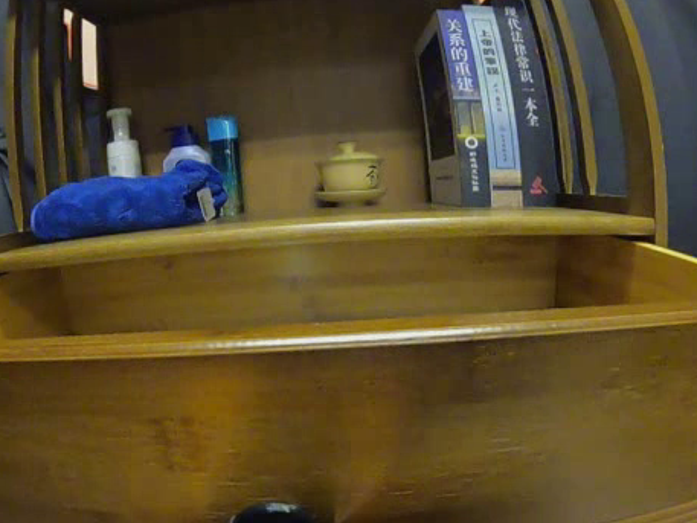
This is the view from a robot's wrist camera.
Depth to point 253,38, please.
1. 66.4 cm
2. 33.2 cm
1. 66.4 cm
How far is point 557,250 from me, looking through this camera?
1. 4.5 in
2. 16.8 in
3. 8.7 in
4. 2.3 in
2. 16.8 in
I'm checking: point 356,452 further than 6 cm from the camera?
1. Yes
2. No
1. Yes
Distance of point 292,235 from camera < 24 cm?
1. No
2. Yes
1. No
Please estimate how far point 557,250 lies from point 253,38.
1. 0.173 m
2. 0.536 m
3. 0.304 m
2. 0.536 m
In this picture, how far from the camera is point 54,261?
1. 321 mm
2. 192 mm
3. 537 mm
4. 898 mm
1. 321 mm
